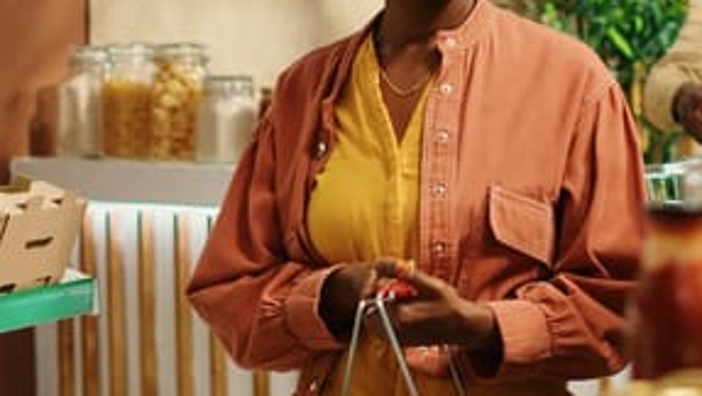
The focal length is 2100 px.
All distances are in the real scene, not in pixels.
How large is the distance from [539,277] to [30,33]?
122 inches

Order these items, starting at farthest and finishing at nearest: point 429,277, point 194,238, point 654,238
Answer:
point 194,238 > point 429,277 > point 654,238

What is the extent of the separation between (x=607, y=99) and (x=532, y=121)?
0.10 metres

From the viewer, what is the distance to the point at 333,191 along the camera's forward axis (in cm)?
277

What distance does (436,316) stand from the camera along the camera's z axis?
2514 mm

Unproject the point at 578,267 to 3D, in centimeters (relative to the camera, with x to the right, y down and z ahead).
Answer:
(29, 9, 267)

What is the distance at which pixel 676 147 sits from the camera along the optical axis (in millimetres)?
5614

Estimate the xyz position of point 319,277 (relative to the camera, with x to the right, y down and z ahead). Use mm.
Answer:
(-41, 101, 2675)

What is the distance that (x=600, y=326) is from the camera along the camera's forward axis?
261cm

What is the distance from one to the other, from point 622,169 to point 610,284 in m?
0.15

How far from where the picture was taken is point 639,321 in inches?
47.3

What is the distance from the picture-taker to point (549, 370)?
104 inches

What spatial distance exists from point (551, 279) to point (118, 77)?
2803 millimetres

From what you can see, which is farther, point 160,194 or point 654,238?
point 160,194

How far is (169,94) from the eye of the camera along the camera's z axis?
5178 millimetres

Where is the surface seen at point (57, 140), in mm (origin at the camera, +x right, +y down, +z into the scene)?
(-767, -150, 5470)

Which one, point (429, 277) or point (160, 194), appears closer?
point (429, 277)

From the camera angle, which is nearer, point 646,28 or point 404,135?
point 404,135

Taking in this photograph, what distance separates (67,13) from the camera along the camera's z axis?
18.6 feet

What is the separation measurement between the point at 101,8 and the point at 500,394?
10.8 ft

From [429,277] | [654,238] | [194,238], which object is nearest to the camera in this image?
[654,238]

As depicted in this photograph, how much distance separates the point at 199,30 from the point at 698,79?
1.64 m

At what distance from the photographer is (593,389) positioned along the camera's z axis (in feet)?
13.8
